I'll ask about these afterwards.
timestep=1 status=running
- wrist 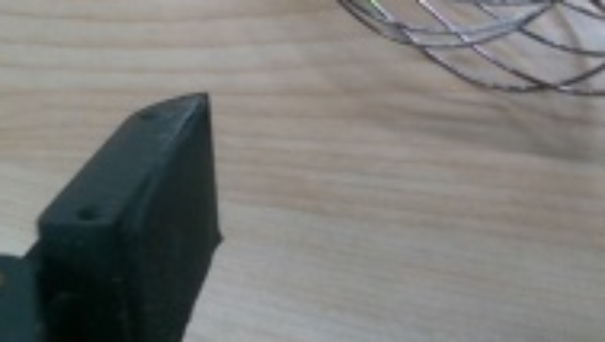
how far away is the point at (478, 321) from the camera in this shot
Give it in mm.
127 mm.

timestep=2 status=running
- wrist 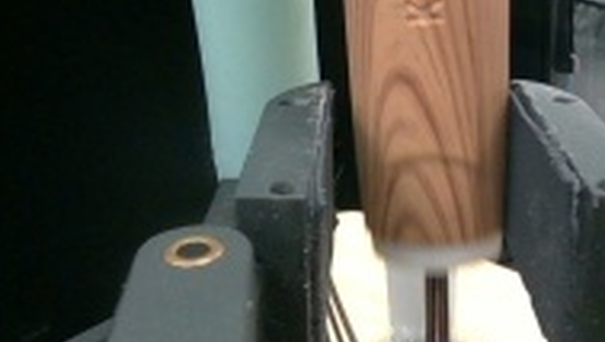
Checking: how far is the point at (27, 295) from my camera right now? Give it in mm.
1199 mm.

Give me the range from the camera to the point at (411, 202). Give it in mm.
100 mm.

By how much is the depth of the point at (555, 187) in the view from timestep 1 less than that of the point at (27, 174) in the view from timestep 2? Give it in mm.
1007 mm.

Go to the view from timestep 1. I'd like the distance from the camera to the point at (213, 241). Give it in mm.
106 mm.

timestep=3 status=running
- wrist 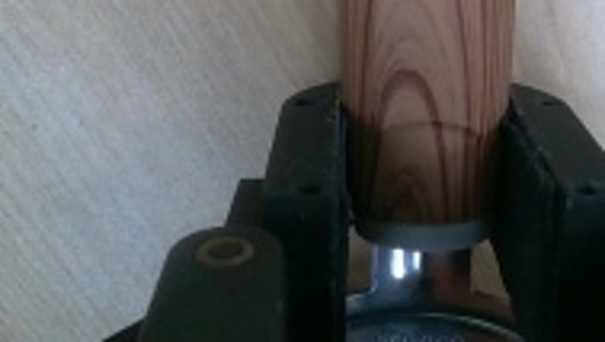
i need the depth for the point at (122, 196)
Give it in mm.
114 mm.

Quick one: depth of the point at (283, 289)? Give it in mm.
69 mm.

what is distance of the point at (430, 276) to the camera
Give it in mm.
91 mm.

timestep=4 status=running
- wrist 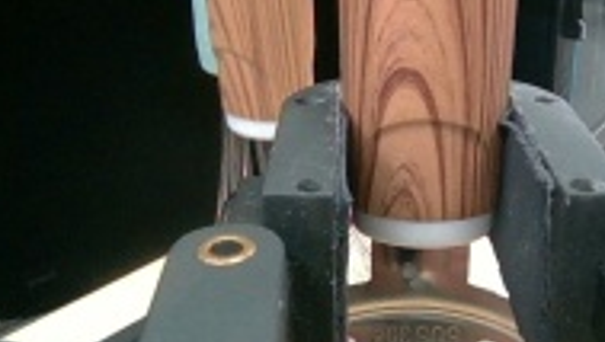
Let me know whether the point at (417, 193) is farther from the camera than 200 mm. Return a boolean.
False

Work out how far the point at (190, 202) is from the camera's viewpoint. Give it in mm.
1401 mm.

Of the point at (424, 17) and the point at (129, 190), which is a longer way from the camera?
The point at (129, 190).

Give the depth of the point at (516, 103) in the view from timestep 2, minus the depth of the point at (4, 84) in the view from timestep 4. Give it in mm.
-1011 mm.

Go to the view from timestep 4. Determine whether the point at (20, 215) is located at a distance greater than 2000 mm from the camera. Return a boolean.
False

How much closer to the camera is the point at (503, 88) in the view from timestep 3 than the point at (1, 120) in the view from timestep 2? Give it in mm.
1015 mm.

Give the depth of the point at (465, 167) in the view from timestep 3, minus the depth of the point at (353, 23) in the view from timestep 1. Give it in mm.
-94 mm.

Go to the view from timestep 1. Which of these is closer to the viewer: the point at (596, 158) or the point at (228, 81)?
The point at (596, 158).

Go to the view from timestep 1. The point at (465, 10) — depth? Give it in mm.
176 mm.

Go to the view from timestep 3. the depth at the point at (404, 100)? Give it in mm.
82 mm.

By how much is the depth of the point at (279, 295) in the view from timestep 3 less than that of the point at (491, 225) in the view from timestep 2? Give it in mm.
33 mm.

